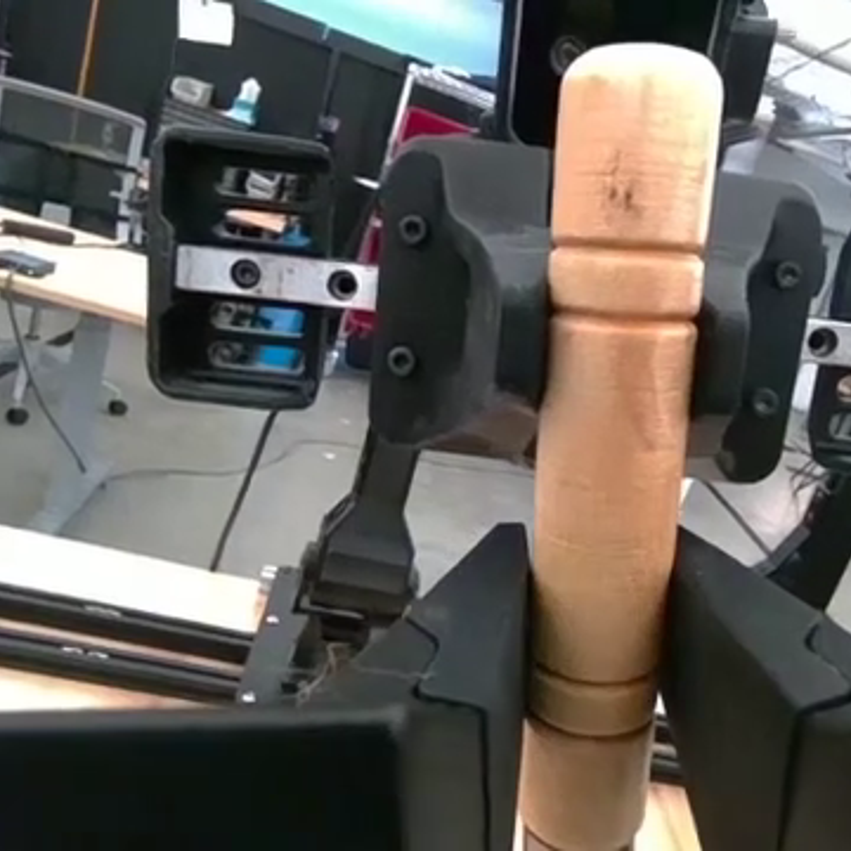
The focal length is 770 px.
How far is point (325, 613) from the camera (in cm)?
58.9
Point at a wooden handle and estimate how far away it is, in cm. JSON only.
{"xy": [615, 377], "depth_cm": 8.3}
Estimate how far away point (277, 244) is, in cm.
16.9
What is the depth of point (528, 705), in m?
0.09
